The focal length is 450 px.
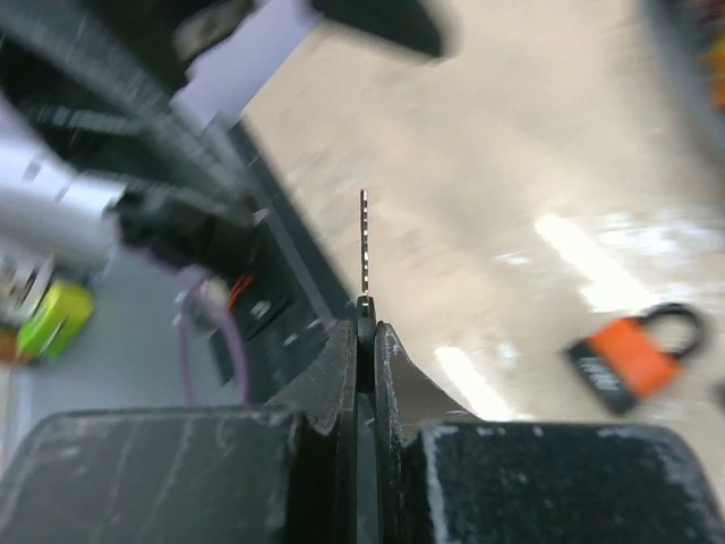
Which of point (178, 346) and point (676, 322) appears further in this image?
point (178, 346)

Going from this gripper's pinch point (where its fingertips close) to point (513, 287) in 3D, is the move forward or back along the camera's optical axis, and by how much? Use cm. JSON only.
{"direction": "forward", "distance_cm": 17.1}

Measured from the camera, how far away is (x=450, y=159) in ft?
1.300

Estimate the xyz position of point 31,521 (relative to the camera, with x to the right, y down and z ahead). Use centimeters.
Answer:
(-2.3, 1.6, 2.9)

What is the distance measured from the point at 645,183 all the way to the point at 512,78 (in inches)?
6.22

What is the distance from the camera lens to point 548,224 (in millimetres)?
322

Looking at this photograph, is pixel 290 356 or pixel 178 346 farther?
pixel 178 346

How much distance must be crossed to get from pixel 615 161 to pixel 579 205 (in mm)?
39

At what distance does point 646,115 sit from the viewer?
12.17 inches

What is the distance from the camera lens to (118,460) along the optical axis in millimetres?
32

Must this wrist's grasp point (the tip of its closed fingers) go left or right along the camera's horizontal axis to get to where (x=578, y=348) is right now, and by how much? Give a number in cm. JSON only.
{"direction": "right", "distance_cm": 12.3}

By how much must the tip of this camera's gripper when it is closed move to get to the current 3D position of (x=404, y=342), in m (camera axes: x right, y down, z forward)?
(0.028, 0.033, 0.206)

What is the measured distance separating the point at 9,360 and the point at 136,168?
2.424ft

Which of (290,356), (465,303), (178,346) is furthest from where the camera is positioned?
(178,346)

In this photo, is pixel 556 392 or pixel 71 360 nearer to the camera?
pixel 556 392

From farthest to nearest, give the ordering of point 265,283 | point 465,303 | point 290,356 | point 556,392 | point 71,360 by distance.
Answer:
point 71,360 → point 265,283 → point 290,356 → point 465,303 → point 556,392

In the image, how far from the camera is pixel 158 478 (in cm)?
3.1

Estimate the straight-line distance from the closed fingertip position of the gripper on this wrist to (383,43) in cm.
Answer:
10.9

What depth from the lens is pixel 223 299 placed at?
1.623ft

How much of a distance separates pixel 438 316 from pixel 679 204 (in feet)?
0.573

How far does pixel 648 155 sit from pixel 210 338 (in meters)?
0.436

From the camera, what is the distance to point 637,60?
0.327 metres

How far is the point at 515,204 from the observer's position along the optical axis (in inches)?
13.51

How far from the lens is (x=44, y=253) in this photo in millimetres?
662

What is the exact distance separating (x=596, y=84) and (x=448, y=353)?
23.6cm

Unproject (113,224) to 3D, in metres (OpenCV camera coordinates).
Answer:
(-0.220, -0.046, 0.377)

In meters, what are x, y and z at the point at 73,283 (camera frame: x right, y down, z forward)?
(-0.477, 0.008, 0.704)
